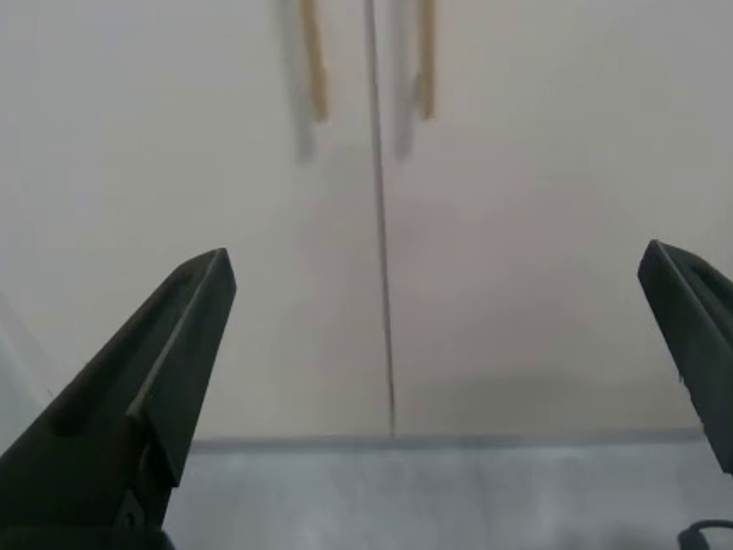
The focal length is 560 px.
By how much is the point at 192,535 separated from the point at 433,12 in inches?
28.93

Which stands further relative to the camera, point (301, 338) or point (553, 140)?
point (301, 338)

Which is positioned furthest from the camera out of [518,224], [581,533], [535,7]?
[581,533]

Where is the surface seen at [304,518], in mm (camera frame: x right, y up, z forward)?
(-88, -351, 792)

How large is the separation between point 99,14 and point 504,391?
1.870 ft

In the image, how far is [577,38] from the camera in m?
0.403

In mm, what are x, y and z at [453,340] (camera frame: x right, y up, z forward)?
(101, -75, 626)

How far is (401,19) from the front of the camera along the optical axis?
39.9cm

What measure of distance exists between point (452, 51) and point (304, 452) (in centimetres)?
65.8

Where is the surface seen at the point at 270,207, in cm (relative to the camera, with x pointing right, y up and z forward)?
(-8.5, 6.0, 50.6)

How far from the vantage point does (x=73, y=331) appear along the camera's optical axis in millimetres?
606

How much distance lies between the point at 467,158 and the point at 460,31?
0.348 feet

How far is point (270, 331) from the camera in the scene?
611mm

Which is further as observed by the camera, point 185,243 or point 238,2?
point 185,243

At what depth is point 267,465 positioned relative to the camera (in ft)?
2.821

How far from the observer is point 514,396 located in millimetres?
696

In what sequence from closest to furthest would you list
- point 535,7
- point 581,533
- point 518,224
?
point 535,7 < point 518,224 < point 581,533

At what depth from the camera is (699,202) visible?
1.628 ft

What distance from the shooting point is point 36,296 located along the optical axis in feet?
1.870

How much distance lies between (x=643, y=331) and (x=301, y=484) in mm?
533

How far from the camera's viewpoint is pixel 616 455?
0.827 meters

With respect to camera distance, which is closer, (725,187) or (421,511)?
(725,187)

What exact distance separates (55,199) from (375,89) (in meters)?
0.296
